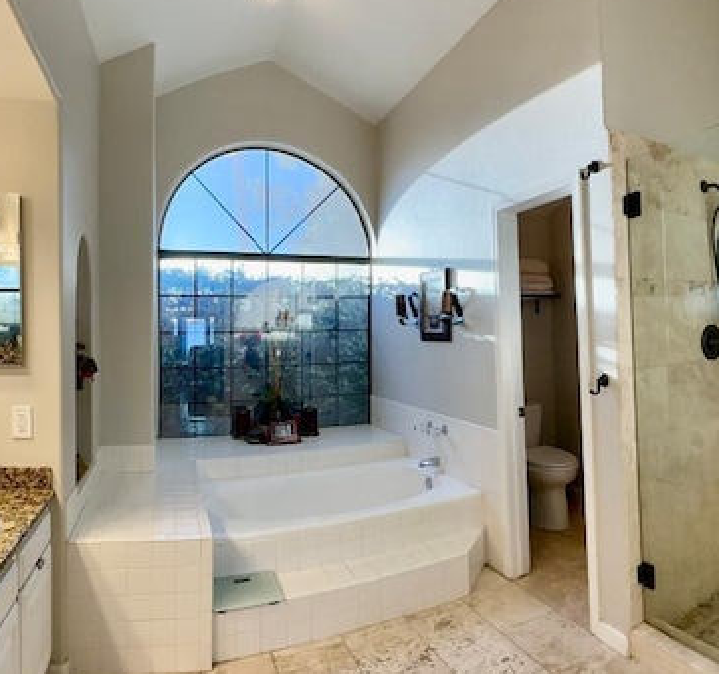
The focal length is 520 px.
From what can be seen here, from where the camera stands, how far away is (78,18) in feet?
8.77

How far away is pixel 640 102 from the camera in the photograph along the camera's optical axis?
83.7 inches

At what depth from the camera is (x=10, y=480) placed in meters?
2.25

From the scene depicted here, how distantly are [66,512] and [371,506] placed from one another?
1.73 m

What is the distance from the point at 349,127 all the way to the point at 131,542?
357 cm

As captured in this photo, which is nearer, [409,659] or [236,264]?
[409,659]

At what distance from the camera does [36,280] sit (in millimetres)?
2289

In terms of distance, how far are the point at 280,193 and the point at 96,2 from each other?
196 centimetres

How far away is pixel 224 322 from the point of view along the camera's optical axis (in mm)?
4517

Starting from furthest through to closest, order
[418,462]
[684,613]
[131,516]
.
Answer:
[418,462]
[131,516]
[684,613]

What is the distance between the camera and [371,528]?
2763 mm

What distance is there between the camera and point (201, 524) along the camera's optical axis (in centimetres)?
243

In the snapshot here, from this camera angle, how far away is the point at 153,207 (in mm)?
3576

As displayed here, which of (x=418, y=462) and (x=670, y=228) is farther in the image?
(x=418, y=462)

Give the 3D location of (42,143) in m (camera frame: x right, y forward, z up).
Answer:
(-1.20, 2.31, 0.75)

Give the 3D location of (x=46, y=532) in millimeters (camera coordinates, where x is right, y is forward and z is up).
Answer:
(-1113, 2163, -723)

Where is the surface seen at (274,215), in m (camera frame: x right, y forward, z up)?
(-0.65, 4.61, 1.02)

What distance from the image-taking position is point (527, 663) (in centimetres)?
206

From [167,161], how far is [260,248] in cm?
91

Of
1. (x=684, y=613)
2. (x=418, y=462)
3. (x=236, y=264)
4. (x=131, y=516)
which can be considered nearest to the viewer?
(x=684, y=613)

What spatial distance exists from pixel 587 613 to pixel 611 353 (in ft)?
4.21

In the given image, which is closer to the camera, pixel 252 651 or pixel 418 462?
pixel 252 651

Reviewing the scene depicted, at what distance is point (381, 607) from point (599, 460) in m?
1.24
